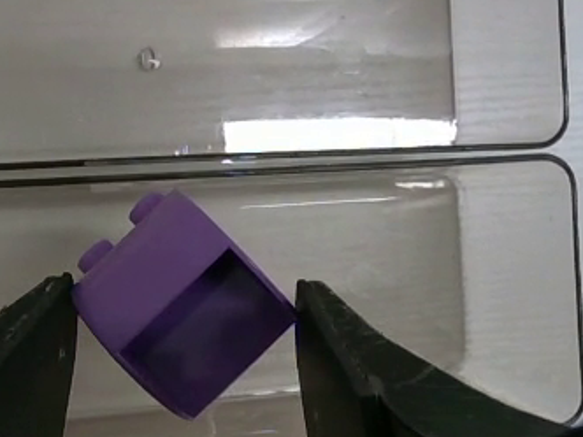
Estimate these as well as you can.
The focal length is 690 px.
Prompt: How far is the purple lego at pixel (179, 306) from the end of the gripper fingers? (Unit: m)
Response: about 0.004 metres

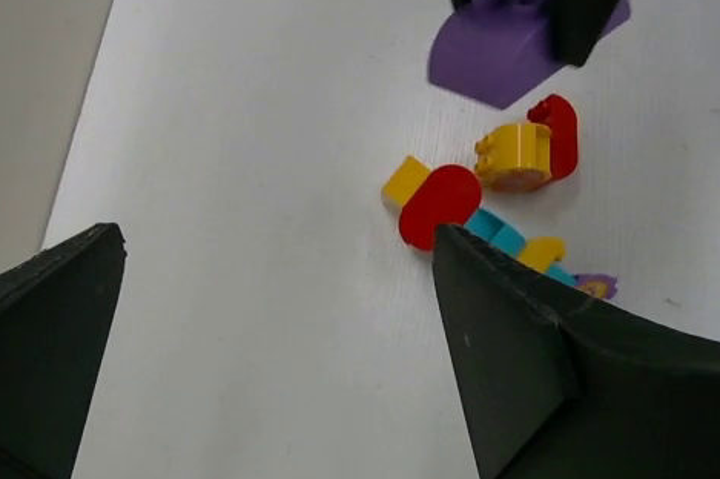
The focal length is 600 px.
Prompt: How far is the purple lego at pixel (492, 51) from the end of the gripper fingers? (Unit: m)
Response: about 0.089 metres

